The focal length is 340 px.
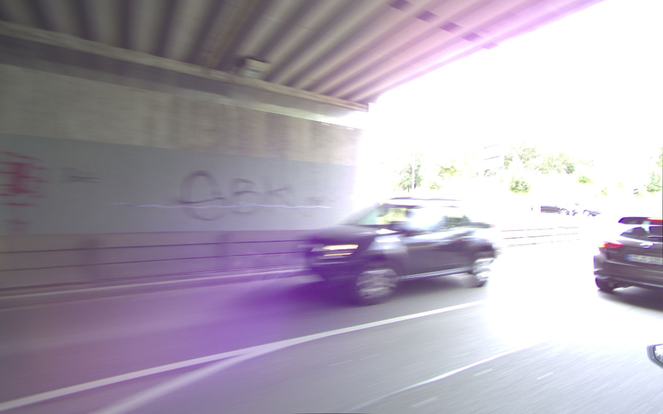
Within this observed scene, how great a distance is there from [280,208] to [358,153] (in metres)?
3.30

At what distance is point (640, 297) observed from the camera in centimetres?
580

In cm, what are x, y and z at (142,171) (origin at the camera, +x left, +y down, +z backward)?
(450, -86, -798)

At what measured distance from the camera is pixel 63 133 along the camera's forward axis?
722 cm

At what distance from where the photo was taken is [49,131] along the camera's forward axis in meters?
7.09

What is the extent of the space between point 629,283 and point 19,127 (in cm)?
1163

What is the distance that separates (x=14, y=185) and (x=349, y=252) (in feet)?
22.6

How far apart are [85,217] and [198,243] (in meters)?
3.13

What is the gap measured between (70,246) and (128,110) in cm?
375

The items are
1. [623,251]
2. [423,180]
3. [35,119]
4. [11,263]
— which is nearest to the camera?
[11,263]

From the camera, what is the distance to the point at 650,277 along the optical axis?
17.3ft

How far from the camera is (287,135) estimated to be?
9.92 metres

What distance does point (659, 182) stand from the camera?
42.0m

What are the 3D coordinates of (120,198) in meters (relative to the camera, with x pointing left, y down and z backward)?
(4.89, -0.24, -7.79)

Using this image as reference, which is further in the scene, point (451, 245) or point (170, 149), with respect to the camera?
point (170, 149)

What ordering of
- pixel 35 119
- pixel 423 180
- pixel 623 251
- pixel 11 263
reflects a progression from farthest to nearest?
pixel 423 180, pixel 35 119, pixel 623 251, pixel 11 263

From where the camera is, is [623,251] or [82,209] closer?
[623,251]

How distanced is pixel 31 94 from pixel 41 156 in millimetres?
1231

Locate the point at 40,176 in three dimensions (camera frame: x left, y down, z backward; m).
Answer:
(6.08, -0.65, -7.05)

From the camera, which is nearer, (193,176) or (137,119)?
(137,119)

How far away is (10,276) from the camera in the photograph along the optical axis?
16.4 ft

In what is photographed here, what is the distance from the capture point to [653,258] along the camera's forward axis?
5.32m

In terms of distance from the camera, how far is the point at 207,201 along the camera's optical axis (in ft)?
28.8
